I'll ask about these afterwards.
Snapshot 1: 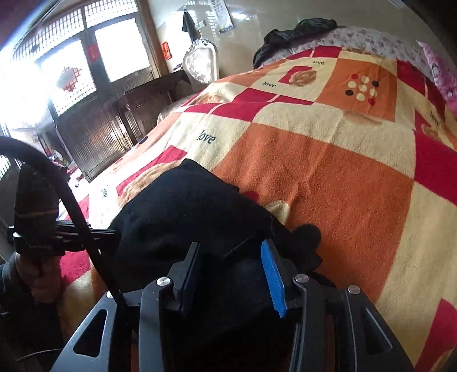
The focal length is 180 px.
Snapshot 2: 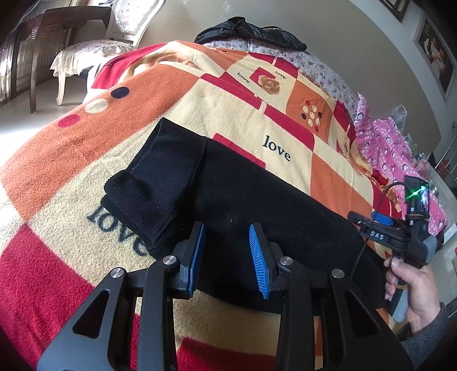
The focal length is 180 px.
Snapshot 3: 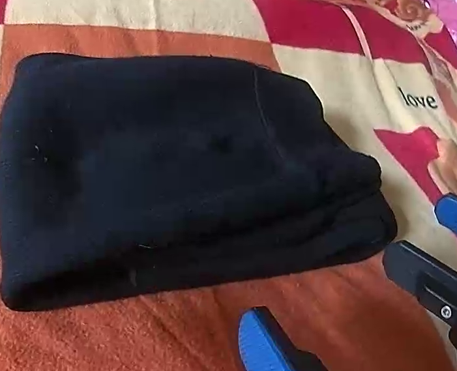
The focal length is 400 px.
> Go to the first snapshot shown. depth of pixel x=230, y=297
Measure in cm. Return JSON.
{"answer_cm": 10.2}
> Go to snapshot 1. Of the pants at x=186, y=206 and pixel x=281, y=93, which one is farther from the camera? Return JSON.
{"answer": "pixel x=281, y=93"}
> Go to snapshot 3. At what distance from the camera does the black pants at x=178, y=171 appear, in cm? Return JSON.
{"answer_cm": 19.1}
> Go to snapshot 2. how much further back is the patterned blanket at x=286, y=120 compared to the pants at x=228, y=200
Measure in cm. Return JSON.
{"answer_cm": 16.9}
